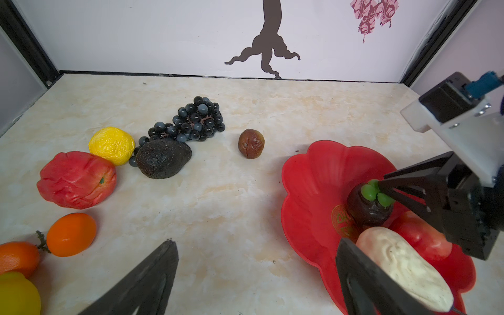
Edge to edge, the dark fruit at x=251, y=141 spans 4.6 centimeters.
